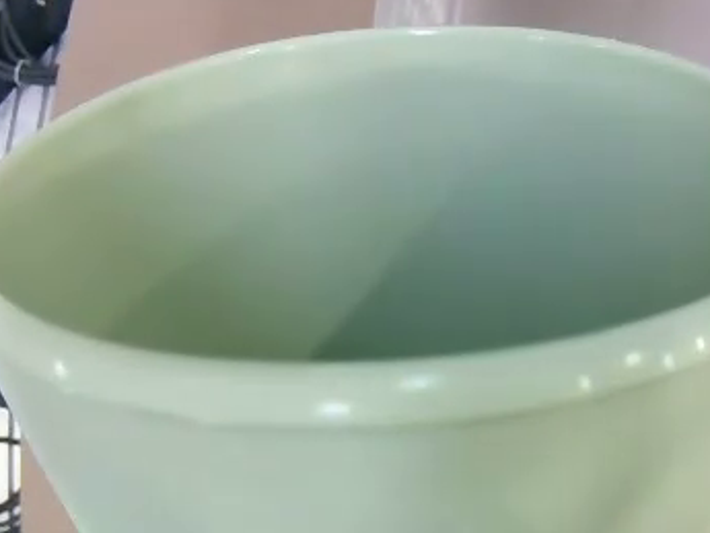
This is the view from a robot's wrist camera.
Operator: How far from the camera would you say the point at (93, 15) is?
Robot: 0.355 m
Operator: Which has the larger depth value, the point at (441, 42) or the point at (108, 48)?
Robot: the point at (108, 48)
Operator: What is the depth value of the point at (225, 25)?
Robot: 0.335 m
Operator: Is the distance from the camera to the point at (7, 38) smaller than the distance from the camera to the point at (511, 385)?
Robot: no
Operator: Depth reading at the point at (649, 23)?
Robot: 0.285 m
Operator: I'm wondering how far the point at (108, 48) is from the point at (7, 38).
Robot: 0.226 m
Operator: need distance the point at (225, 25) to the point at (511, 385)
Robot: 0.324 m
